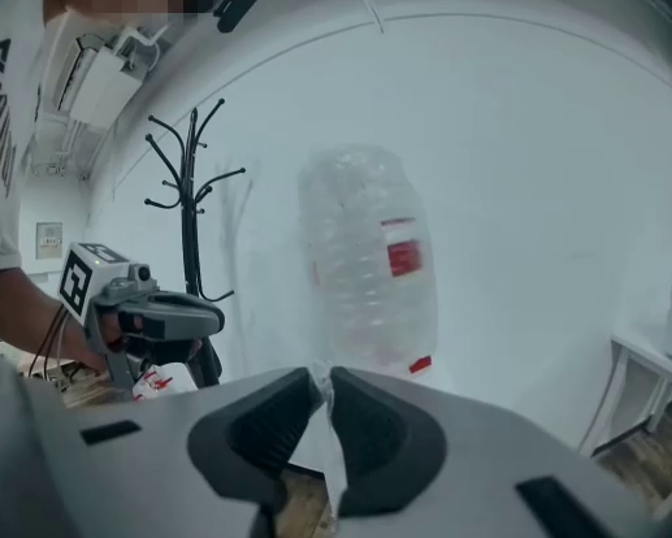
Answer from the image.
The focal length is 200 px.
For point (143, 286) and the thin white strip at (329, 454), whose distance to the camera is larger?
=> the thin white strip at (329, 454)
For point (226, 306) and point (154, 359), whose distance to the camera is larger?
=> point (226, 306)
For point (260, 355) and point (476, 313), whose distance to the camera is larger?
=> point (260, 355)
